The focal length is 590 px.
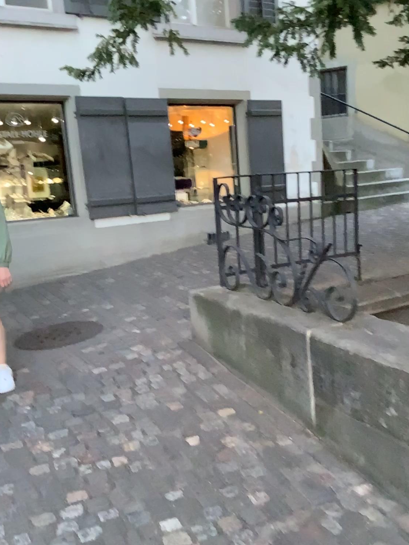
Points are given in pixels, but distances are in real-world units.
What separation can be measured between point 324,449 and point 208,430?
614 mm

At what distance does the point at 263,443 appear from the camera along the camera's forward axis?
2.93 meters

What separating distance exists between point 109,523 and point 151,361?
1.76m

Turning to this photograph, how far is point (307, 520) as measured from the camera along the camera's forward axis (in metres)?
2.32

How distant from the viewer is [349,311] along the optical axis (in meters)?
3.22

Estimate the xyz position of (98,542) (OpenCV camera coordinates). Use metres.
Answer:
(-0.41, 1.04, 2.26)

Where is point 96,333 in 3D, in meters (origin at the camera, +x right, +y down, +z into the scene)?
(-0.87, 0.49, 4.72)

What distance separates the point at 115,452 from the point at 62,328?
81.5 inches

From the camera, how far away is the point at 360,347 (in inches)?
102

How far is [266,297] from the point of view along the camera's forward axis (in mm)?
3790

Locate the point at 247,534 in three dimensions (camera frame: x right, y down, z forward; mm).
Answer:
(166, 1016, 2254)

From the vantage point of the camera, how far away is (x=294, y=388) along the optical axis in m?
3.09

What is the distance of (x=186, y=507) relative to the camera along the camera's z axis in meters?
2.45

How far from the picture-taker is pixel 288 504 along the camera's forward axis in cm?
243

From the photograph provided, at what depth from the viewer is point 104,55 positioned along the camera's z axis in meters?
2.83
